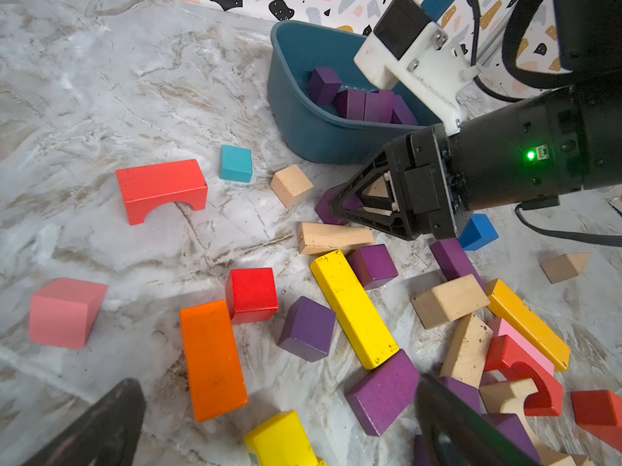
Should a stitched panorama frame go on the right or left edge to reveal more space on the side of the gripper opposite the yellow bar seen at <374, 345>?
left
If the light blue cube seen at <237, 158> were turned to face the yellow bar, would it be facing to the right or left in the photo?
right
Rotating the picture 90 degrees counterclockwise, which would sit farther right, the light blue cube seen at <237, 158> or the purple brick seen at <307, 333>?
the purple brick
